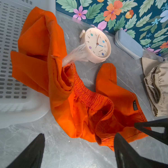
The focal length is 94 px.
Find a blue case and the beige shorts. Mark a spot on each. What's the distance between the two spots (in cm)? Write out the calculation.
Blue case: at (127, 43), depth ≈ 46.5 cm
Beige shorts: at (160, 85), depth ≈ 49.3 cm
Offset in the image plane ≈ 27.1 cm
Depth offset = 49.3 - 46.5 = 2.8 cm
Straight-line distance = √(offset in the image plane² + depth offset²) = √(27.1² + 2.8²) = 27.2 cm
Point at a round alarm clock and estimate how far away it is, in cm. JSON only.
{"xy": [96, 45], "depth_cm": 36.3}
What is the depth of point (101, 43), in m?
0.380
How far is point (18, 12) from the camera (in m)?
0.278
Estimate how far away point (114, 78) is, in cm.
36.9
